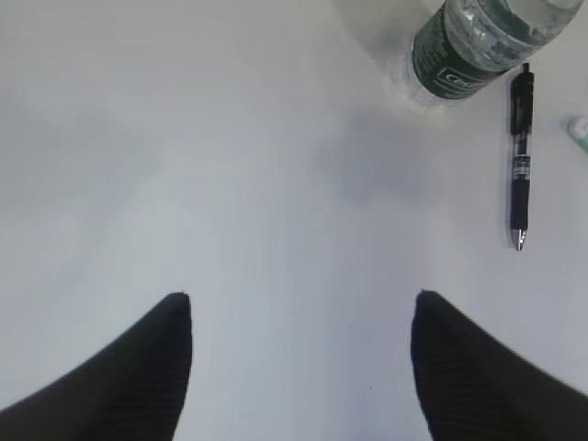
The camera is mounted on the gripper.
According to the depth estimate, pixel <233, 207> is 13.0 inches from the camera.
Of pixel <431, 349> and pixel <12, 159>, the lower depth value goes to pixel <431, 349>.
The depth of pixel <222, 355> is 12.6 inches.
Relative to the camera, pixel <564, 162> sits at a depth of 14.2 inches.
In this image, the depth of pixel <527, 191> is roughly 13.7 inches.
